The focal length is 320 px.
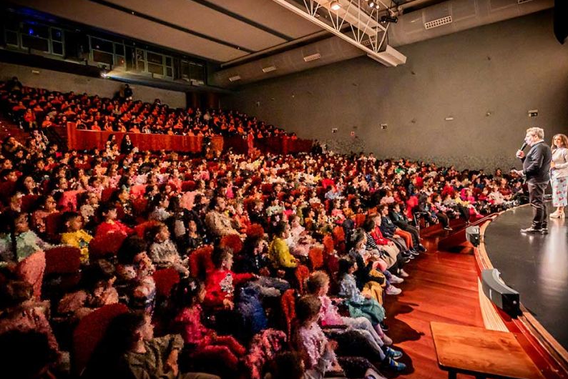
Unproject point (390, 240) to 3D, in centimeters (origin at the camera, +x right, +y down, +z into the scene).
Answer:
(103, 50, 304)

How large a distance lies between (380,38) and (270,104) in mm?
4561

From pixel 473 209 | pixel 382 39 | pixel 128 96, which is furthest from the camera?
pixel 128 96

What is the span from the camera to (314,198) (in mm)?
4203

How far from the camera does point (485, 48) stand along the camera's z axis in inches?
237

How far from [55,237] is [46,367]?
1.64m

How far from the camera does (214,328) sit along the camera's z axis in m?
1.49

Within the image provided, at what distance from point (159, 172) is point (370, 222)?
10.2 ft

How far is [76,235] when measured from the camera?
228cm

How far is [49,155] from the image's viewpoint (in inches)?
187

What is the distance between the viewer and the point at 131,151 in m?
6.09

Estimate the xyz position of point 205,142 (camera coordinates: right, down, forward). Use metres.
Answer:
(-1.89, -1.14, 7.77)

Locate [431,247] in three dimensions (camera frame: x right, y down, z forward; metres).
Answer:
(1.71, 0.67, 3.60)

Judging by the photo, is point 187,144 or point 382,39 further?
point 187,144

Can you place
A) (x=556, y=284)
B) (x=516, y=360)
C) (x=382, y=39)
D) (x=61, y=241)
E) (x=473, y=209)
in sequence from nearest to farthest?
1. (x=516, y=360)
2. (x=556, y=284)
3. (x=61, y=241)
4. (x=473, y=209)
5. (x=382, y=39)

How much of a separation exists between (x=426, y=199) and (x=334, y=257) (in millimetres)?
2722

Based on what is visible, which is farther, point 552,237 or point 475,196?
point 475,196

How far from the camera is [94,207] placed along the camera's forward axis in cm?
292

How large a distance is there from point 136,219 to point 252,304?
6.33ft

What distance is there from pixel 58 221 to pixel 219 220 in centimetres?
117

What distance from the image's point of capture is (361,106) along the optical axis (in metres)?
8.00

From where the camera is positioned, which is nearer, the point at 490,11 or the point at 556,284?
the point at 556,284

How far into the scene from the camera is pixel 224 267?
1867 millimetres
